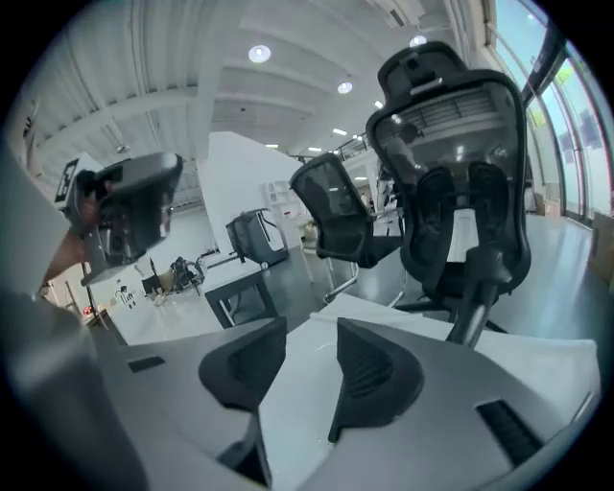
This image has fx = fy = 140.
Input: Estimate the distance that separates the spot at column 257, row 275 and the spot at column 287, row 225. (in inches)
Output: It's about 119 inches.
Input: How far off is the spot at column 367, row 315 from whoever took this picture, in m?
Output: Depth: 0.30 metres.
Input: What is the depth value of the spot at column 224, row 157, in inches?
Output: That's 112 inches.
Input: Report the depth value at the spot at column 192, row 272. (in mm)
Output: 3683 millimetres.
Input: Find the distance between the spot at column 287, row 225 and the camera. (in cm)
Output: Roughly 386 centimetres from the viewpoint.
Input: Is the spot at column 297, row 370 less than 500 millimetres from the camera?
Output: yes
